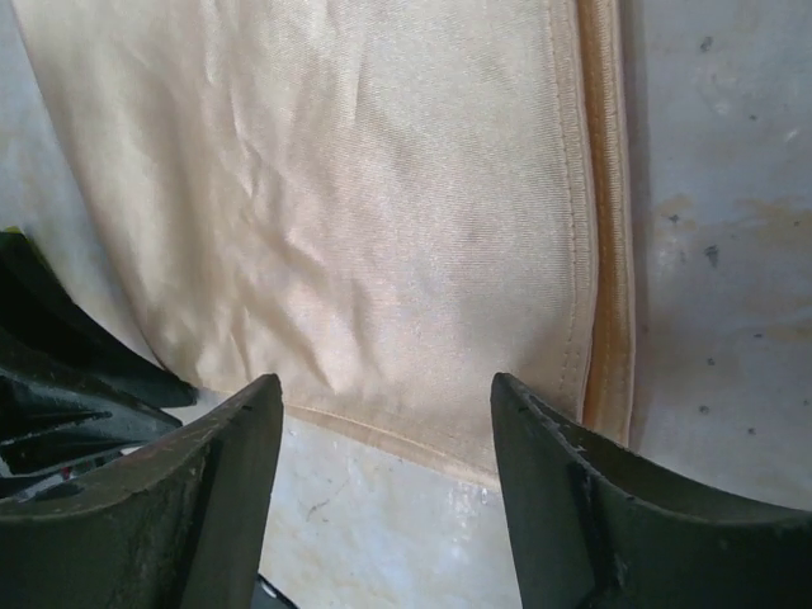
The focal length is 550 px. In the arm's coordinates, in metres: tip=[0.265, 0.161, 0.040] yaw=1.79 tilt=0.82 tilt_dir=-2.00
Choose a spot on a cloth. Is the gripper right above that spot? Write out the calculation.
Cloth: pixel (327, 149)
Spot straight below the gripper: (449, 346)
Offset right in the picture ≈ -0.047 m
Offset up in the picture ≈ 0.055 m
Picture right, in the arm's axes = (cos(yaw), sin(yaw)) = (cos(1.79), sin(1.79)) = (-0.217, 0.976)
Picture up, in the arm's axes = (-sin(yaw), cos(yaw)) = (-0.976, -0.217)
Move = offset right × picture right + offset up × picture up = -0.047 × (-0.217, 0.976) + 0.055 × (-0.976, -0.217) = (-0.043, -0.058) m
Goal = tip + move = (0.265, 0.161) + (-0.043, -0.058) = (0.222, 0.103) m
Length of the move = √((-0.043)² + (-0.058)²) = 0.072 m
Lined up (within 0.02 m)? 0.072 ≥ 0.02, so no
